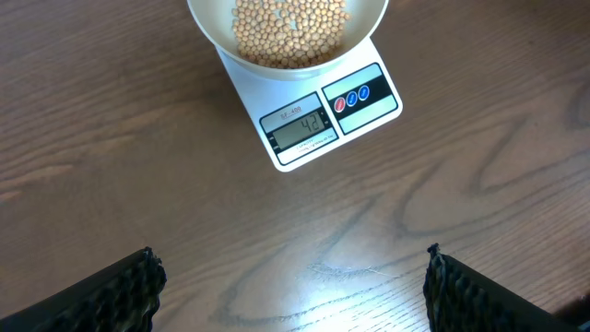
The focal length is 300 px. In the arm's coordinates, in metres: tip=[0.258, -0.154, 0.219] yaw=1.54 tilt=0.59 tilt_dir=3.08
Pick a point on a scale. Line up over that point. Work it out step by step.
Scale: at (374, 104)
Where the gripper would land: (291, 225)
Error right in the picture ≈ 0.086 m
Error up in the picture ≈ 0.129 m
Picture right, in the arm's axes = (cos(yaw), sin(yaw)) = (cos(1.54), sin(1.54)) = (0.031, 1.000)
Picture up, in the arm's axes = (-sin(yaw), cos(yaw)) = (-1.000, 0.031)
Move = error right * picture right + error up * picture up = 0.086 * (0.031, 1.000) + 0.129 * (-1.000, 0.031) = (-0.126, 0.090) m
Goal = tip + move = (0.258, -0.154) + (-0.126, 0.090) = (0.132, -0.064) m
Length of the move = sqrt((-0.126)^2 + 0.090^2) = 0.155 m
Lined up already (within 0.02 m)? 0.155 >= 0.02, so no
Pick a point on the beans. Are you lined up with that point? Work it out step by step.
Beans: at (290, 26)
Where the gripper would land: (291, 225)
Error right in the picture ≈ -0.004 m
Error up in the picture ≈ 0.195 m
Picture right, in the arm's axes = (cos(yaw), sin(yaw)) = (cos(1.54), sin(1.54)) = (0.031, 1.000)
Picture up, in the arm's axes = (-sin(yaw), cos(yaw)) = (-1.000, 0.031)
Move = error right * picture right + error up * picture up = -0.004 * (0.031, 1.000) + 0.195 * (-1.000, 0.031) = (-0.195, 0.002) m
Goal = tip + move = (0.258, -0.154) + (-0.195, 0.002) = (0.063, -0.152) m
Length of the move = sqrt((-0.195)^2 + 0.002^2) = 0.195 m
Lined up (within 0.02 m)? 0.195 >= 0.02, so no
